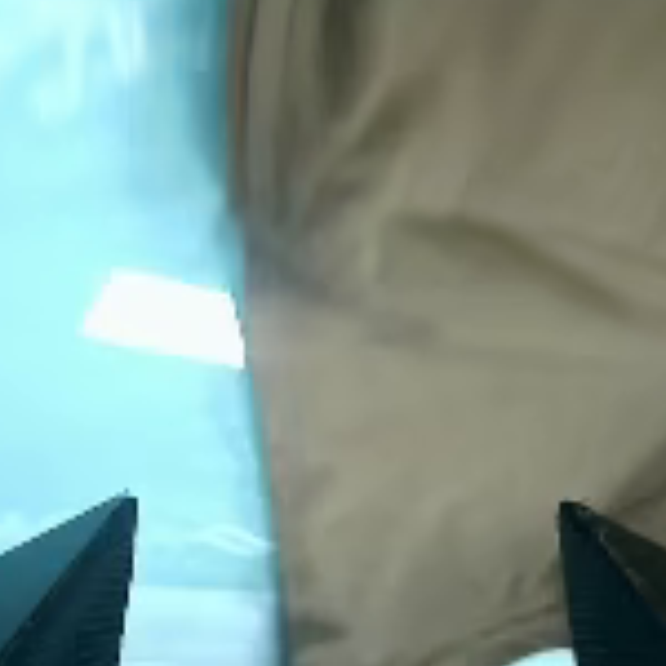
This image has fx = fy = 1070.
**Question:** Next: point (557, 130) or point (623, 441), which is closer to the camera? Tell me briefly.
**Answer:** Point (557, 130) is closer to the camera.

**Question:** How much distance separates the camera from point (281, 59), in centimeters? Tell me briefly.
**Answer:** I'd say 18.7 cm.

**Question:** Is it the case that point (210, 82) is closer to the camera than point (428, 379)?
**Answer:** yes

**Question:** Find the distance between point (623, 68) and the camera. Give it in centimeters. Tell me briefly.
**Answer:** Its depth is about 21.6 cm.

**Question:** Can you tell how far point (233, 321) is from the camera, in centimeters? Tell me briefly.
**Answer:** Maybe 22.5 cm.

